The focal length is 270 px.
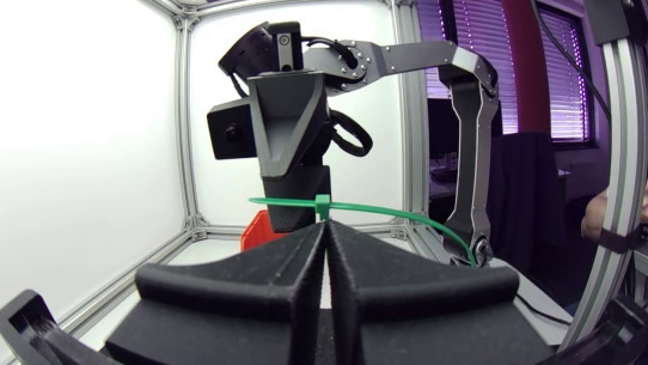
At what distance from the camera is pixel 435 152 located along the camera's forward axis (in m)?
1.772

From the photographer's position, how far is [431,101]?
5.597ft

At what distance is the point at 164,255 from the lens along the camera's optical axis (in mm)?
644

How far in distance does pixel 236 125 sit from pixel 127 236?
22.65 inches

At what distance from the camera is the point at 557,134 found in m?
2.336

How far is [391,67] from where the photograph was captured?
11.71 inches

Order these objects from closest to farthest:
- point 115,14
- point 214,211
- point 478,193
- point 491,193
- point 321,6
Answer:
point 478,193, point 115,14, point 321,6, point 214,211, point 491,193

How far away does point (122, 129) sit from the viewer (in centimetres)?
53.5

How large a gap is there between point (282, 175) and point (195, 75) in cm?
83.2

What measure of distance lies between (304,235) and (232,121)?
0.152m

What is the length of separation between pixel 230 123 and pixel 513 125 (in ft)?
10.108

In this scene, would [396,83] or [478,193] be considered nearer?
[478,193]

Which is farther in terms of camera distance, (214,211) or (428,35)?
(428,35)

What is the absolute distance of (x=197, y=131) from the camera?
0.810m

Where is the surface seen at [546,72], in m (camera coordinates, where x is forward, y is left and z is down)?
(1.645, -1.987, -0.910)

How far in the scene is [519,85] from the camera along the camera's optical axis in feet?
6.127

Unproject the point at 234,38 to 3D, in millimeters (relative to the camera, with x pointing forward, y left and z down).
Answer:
(745, 288, -452)

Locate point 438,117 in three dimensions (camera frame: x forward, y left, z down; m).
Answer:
(1.723, -0.793, -0.435)

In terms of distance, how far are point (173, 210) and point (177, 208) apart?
23 mm

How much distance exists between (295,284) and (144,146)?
77.3cm

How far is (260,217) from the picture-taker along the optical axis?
0.690 m

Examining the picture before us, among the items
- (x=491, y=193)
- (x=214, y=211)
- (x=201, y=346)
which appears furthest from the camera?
(x=491, y=193)

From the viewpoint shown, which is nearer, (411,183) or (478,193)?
(478,193)
